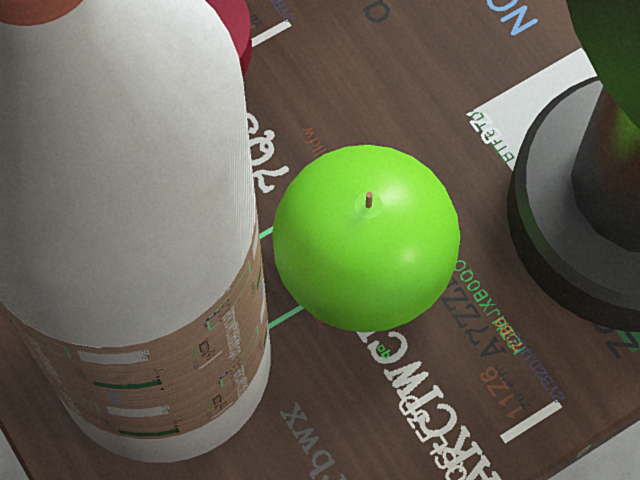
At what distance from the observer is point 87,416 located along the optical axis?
1.740 feet

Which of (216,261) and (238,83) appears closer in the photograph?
(238,83)

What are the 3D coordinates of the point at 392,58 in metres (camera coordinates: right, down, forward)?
(0.032, -0.081, 0.644)

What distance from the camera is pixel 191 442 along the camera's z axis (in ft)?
1.826

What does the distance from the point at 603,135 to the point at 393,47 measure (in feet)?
0.487

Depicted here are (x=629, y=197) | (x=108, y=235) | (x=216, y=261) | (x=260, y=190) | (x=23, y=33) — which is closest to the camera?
(x=23, y=33)

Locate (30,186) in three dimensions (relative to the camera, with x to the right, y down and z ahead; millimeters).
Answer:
(-69, -13, 347)

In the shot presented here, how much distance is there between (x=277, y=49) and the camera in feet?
2.118

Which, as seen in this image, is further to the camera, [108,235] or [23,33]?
[108,235]

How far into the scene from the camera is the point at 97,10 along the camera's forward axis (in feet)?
1.060

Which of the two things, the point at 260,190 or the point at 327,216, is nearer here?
the point at 327,216

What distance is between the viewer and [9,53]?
0.323m

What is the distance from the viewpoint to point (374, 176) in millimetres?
550

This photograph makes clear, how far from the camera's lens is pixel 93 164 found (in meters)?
0.344

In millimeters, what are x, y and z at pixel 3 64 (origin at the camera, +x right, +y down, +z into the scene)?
(-71, -39, 326)

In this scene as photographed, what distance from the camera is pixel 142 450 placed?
55.8cm

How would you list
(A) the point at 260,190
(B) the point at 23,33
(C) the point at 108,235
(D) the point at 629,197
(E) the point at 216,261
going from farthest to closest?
(A) the point at 260,190 → (D) the point at 629,197 → (E) the point at 216,261 → (C) the point at 108,235 → (B) the point at 23,33

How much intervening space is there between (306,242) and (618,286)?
0.125m

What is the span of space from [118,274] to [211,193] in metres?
0.033

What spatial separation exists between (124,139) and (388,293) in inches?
8.63

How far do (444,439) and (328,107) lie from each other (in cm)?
15.5

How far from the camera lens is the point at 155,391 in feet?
1.583

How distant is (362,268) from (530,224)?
0.080 meters
